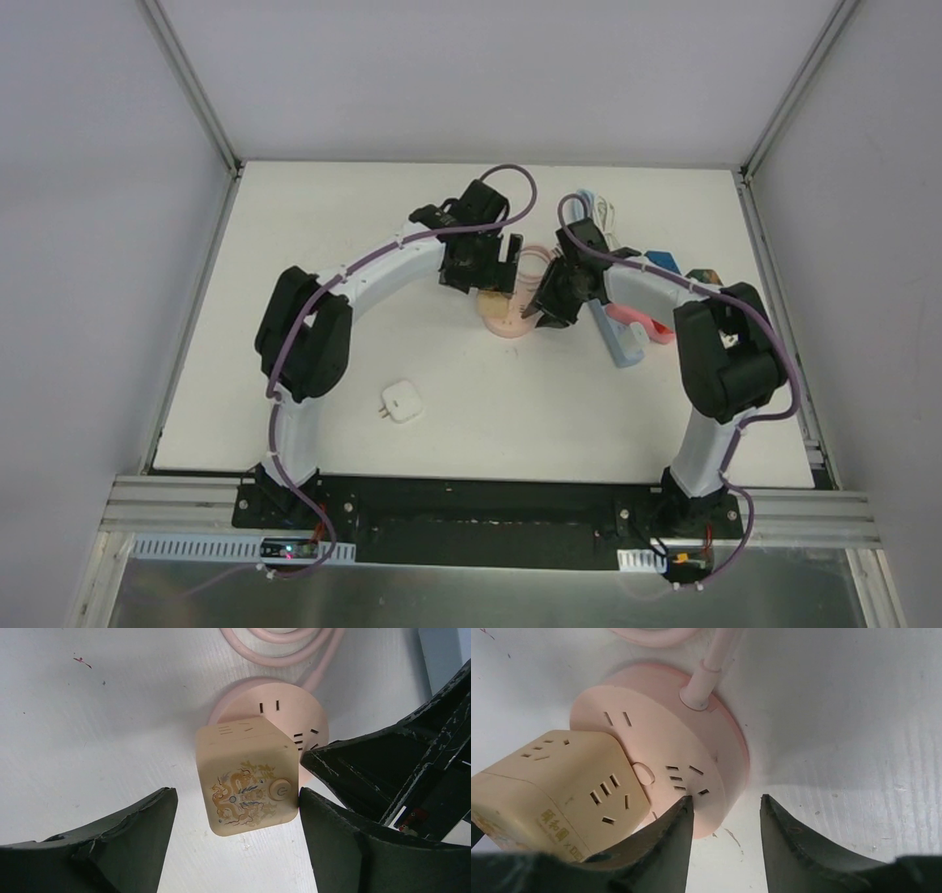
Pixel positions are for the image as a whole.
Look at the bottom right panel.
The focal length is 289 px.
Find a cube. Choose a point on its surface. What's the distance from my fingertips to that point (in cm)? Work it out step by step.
Where the fingertips would meet: pixel (729, 797), depth ≈ 14.9 cm
Cube: pixel (559, 784), depth ≈ 12.0 cm
Forward = object depth − fingertip depth = 12.0 − 14.9 = -2.9 cm
Right of the fingertips ≈ -7.2 cm
Down from the fingertips ≈ -0.8 cm
Straight-line distance = √(forward² + right² + down²) = √((-2.9)² + (-7.2)² + (-0.8)²) = 7.8 cm
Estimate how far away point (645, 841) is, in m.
0.08
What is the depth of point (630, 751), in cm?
15.0
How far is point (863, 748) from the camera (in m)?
0.13
